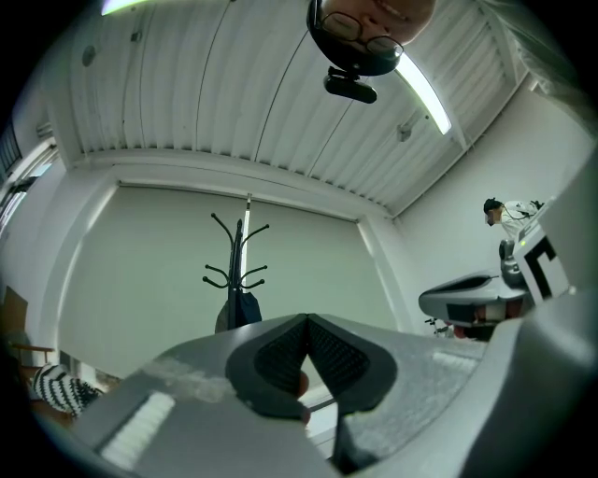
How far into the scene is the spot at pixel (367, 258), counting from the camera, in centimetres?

The camera is separated from the spot at pixel (367, 258) by 180.5 cm.

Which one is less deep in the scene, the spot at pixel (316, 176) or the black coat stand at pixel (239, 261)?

Comparing the spot at pixel (316, 176) and the black coat stand at pixel (239, 261), the smaller distance from the camera belongs to the black coat stand at pixel (239, 261).

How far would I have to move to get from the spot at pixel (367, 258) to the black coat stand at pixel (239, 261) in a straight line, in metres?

A straight line from the spot at pixel (367, 258) to the black coat stand at pixel (239, 261) would be 1.702 m long.

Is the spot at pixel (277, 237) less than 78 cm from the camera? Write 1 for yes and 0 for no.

0

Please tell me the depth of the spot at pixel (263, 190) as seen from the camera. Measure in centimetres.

The spot at pixel (263, 190) appears at a camera distance of 151.9 cm.

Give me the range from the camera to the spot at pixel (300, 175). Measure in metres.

The spot at pixel (300, 175) is at a depth of 1.700 m.

